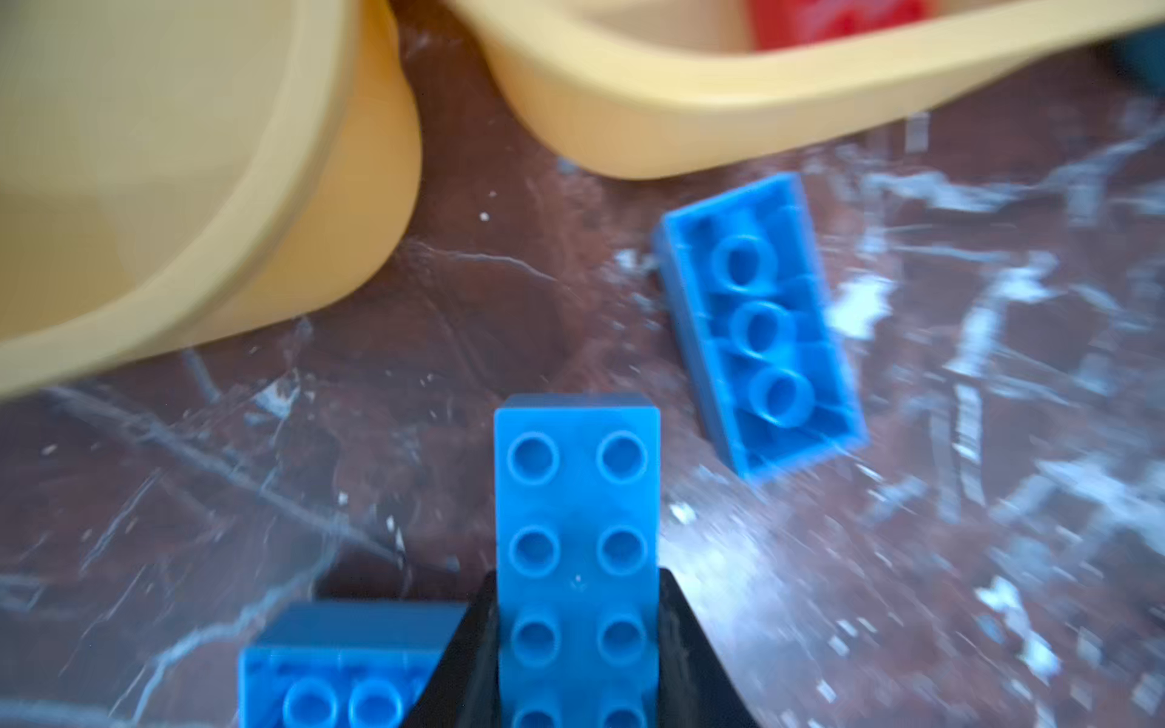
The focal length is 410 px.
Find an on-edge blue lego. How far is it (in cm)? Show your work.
Location: (576, 446)
Edge pixels: (497, 561), (656, 561)
Apparent size = 656 - 497 = 159 px
Physical size ≈ 2.9 cm
Depth = focal length * physical size / apparent size = 410 * 2.9 / 159 = 7.5 cm
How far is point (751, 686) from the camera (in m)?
0.13
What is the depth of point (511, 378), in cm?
12.0
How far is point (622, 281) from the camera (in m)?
0.12
